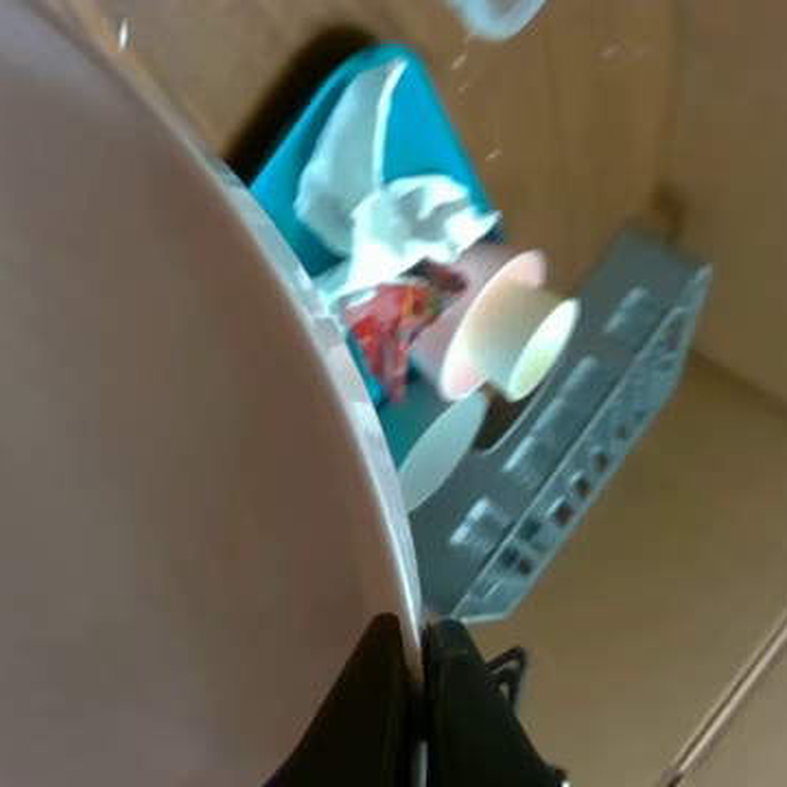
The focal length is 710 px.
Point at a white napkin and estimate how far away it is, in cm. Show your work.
Pixel: (398, 221)
Edges: (328, 119), (414, 263)
Apparent size = √((414 − 328)² + (263 − 119)²) = 168 px
Physical size ≈ 8.2 cm
Depth = focal length × physical size / apparent size = 710 × 8.2 / 168 = 34.7 cm
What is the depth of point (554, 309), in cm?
46.0
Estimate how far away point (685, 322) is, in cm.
91.3
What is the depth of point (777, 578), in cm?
108.1
